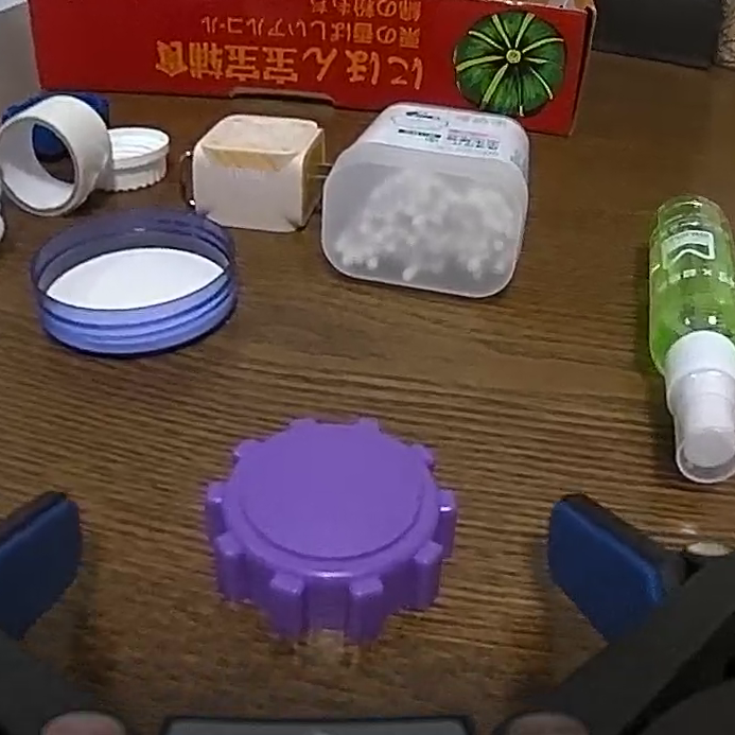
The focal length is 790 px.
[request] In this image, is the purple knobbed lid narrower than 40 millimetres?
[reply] no
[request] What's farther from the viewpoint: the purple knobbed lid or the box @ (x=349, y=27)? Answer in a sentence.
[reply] When the purple knobbed lid and the box @ (x=349, y=27) are compared by camera distance, the farther is the box.
